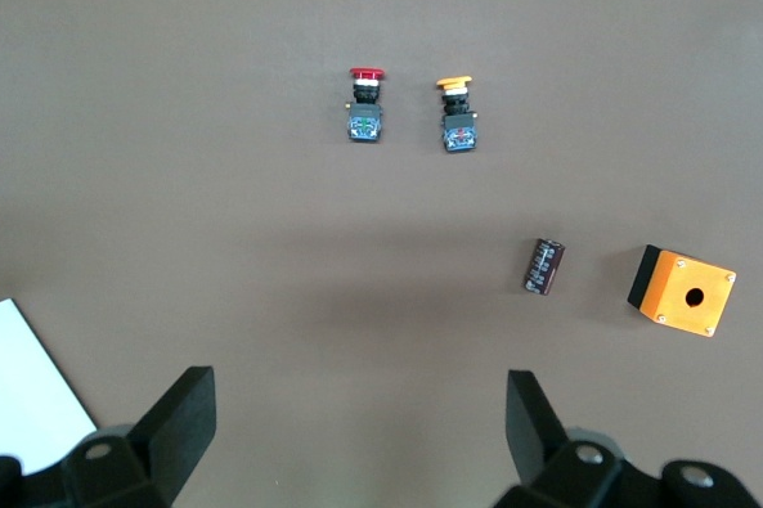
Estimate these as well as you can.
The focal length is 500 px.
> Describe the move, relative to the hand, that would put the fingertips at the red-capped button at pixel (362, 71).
Along the gripper's own axes, the red-capped button at pixel (362, 71) is offset from the fingertips by 0.02 meters to the left, 0.16 meters up and 0.39 meters forward.
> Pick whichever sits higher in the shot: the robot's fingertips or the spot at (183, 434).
The robot's fingertips are higher in the shot.
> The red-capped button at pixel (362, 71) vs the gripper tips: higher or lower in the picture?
The red-capped button at pixel (362, 71) is higher in the picture.
